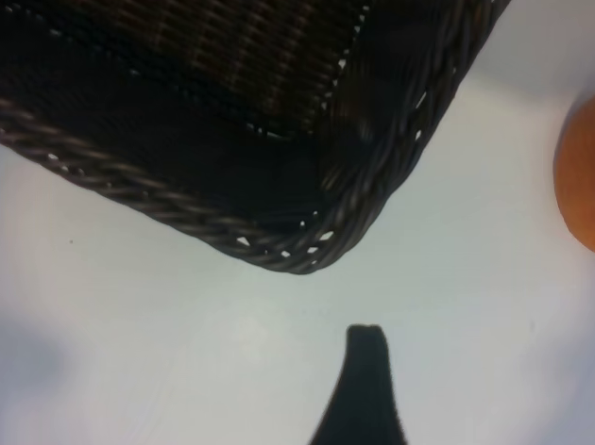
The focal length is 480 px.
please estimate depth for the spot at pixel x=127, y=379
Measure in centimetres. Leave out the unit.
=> 24.0
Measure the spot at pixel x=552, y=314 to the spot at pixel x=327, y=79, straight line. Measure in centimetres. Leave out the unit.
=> 15.1
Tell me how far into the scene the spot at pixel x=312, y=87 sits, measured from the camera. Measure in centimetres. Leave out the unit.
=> 22.0
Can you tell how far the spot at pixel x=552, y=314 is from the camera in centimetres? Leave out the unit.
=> 22.7
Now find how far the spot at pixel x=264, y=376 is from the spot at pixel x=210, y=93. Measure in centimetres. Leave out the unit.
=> 13.6
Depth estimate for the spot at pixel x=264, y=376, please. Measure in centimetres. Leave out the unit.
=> 23.6
